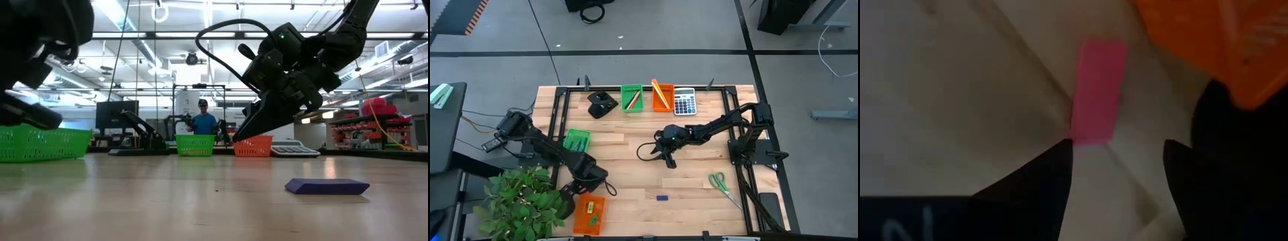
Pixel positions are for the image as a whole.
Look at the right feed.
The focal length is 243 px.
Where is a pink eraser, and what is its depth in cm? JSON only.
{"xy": [1098, 90], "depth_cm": 11.5}
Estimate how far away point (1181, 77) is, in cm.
13.6
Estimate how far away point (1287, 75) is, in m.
0.07
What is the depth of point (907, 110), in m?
0.09
